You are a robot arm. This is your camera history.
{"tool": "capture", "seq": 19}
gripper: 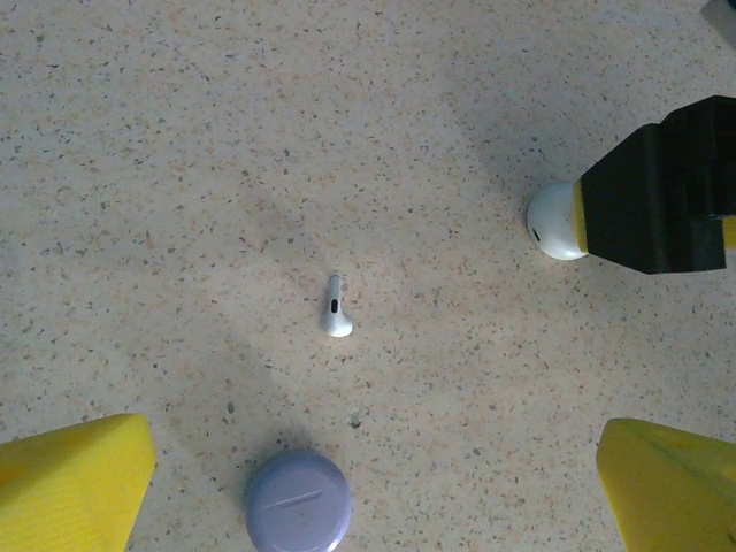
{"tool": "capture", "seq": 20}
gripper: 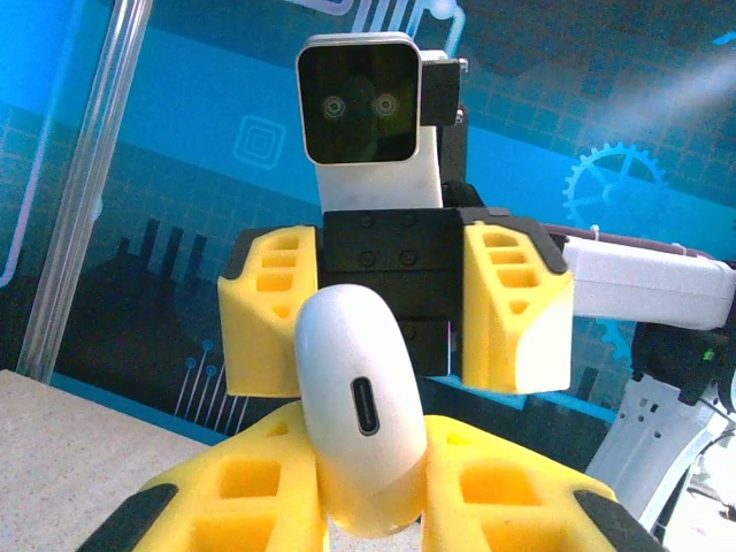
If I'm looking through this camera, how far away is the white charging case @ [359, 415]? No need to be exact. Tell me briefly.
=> Roughly 7 cm.
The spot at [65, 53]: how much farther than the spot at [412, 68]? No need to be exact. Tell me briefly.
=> It's 49 cm farther away.
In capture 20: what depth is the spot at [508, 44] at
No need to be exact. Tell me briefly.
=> Roughly 68 cm from the viewpoint.
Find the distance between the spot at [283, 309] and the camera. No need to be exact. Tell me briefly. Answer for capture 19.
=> The spot at [283, 309] sits about 24 cm away.
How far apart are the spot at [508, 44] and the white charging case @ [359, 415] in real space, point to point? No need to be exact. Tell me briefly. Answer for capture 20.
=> Somewhere around 74 cm.
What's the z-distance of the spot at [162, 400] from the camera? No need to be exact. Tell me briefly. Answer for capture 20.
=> The camera is 76 cm from the spot at [162, 400].
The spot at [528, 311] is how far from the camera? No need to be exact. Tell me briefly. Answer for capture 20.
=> Estimated at 11 cm.
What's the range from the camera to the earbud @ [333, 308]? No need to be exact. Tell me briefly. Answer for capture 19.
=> Depth: 23 cm.
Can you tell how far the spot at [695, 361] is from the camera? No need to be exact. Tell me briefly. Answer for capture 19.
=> The spot at [695, 361] sits about 30 cm away.
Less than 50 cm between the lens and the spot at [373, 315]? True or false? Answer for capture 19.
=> True.
